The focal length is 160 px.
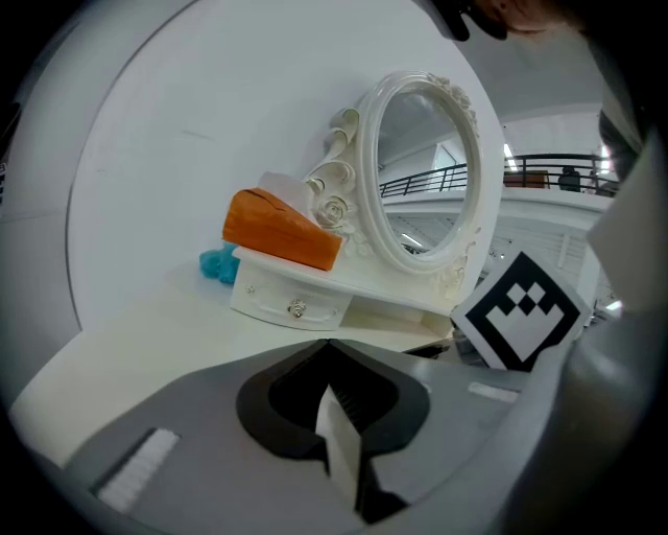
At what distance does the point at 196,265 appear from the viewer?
9.81 inches

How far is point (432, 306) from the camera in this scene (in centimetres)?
32.2

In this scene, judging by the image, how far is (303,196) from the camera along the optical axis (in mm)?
212

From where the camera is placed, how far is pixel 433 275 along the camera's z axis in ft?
1.460

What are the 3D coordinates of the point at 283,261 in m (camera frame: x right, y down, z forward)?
(-0.058, -0.007, 0.191)

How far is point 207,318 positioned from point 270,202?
163 millimetres

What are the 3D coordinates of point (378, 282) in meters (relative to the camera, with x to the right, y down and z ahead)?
(0.121, 0.039, 0.387)

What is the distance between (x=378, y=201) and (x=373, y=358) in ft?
1.023

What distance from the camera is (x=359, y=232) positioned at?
1.106 feet

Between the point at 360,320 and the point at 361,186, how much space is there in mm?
284

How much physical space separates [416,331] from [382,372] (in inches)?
16.50

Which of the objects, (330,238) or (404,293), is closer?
(330,238)

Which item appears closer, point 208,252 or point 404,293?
point 208,252

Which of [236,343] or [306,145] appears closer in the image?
[236,343]

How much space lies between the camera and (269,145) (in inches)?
10.09

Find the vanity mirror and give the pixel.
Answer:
(424,172)

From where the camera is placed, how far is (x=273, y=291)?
193 mm

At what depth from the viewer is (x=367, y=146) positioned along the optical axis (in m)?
0.273
